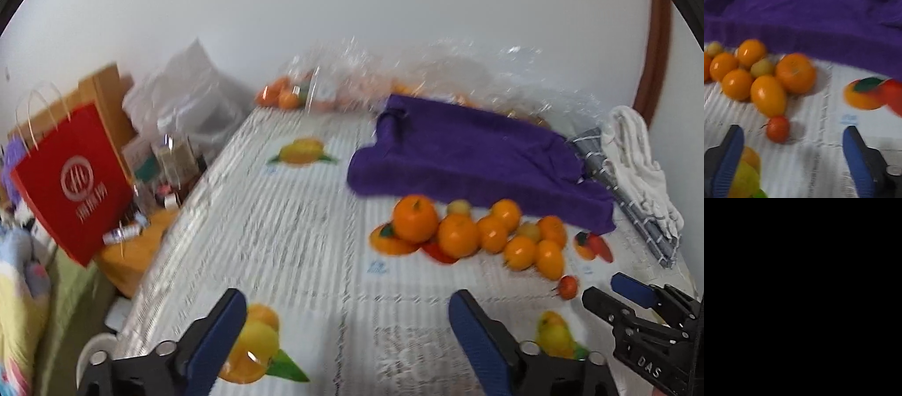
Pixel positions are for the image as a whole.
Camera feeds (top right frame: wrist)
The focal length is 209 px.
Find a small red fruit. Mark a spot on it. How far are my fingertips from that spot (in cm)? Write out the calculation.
Where the fingertips would meet: at (795, 134), depth ≈ 12.9 cm
Small red fruit: at (778, 129), depth ≈ 16.7 cm
Ahead = object depth - fingertip depth = 16.7 - 12.9 = 3.8 cm
Right of the fingertips ≈ -1.4 cm
Down from the fingertips ≈ 0.6 cm
Total distance = √(ahead² + right² + down²) = √(3.8² + (-1.4)² + 0.6²) = 4.1 cm
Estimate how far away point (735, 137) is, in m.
0.10
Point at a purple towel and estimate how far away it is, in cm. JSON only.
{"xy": [806, 18], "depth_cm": 30.1}
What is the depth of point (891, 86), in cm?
21.1
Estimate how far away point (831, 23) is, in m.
0.29
